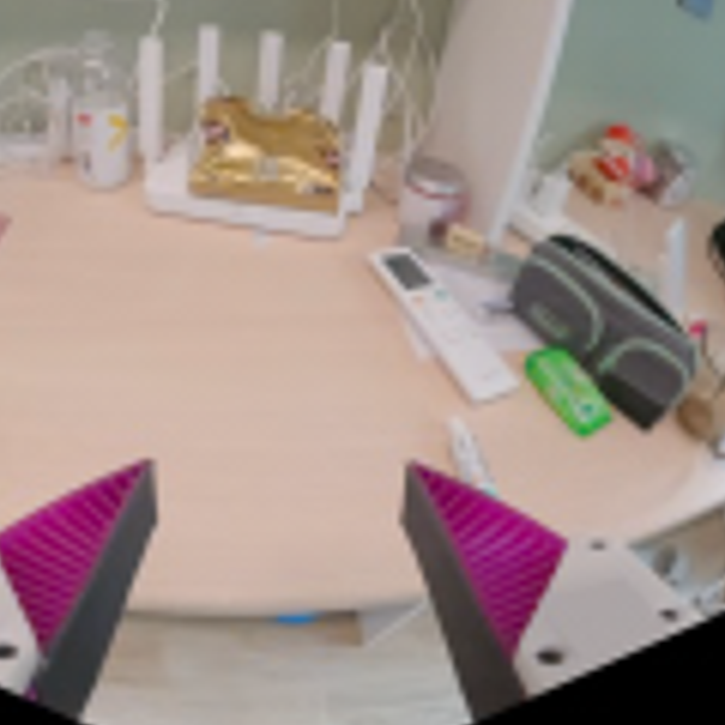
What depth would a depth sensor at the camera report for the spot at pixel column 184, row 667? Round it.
0.86 metres
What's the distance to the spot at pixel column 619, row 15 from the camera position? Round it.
0.62 metres
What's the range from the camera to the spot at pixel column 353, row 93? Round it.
0.65 metres
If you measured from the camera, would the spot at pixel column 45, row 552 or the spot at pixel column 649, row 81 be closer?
The spot at pixel column 45, row 552
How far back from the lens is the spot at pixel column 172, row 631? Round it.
0.91 metres
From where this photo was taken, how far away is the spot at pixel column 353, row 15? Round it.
0.57 metres
